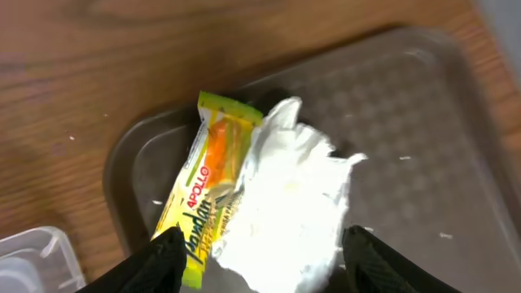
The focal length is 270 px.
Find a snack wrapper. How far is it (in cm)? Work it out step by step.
Pixel: (207, 183)
Endpoints: (176, 181), (231, 199)
Size in pixels = sqrt((231 - 176)^2 + (199 - 181)^2) = 58 px
Real size: about 4.1 cm
Distance = focal length * real size / size in pixels = 270 * 4.1 / 58 = 19.1 cm
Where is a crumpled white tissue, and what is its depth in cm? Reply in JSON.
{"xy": [285, 203], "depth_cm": 19.3}
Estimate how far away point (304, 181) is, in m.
0.196
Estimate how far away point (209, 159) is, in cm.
19.1
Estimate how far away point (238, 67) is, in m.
0.220
